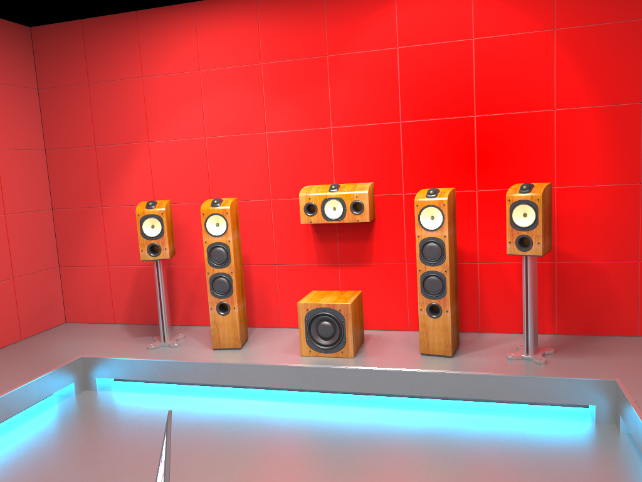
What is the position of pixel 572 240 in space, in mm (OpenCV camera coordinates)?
(1663, -6, 3672)

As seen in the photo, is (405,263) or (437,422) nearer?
(437,422)

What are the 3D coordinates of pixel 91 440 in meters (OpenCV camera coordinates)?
(-1.31, 1.14, 3.17)

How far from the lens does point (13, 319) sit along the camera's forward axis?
4.34 metres

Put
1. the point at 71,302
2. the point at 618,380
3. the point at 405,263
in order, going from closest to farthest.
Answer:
the point at 618,380
the point at 405,263
the point at 71,302

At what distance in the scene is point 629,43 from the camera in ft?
11.2

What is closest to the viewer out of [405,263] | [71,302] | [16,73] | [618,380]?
[618,380]

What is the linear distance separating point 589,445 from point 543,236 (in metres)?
1.13

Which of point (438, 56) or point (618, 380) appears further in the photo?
point (438, 56)

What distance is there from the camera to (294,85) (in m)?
4.03

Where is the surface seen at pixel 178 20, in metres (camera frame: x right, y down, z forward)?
(-1.07, -1.67, 4.21)

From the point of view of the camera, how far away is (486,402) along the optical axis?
133 inches

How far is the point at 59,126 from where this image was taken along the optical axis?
15.2 ft

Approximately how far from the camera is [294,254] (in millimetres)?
4217

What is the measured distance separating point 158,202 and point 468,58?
2.35 meters

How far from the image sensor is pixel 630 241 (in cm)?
358

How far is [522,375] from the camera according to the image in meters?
3.10

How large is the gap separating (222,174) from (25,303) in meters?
1.91

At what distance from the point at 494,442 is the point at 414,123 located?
6.91 ft

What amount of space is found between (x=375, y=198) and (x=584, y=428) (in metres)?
1.95

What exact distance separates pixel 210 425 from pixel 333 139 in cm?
210

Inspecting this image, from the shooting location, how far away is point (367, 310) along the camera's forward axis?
4.13m
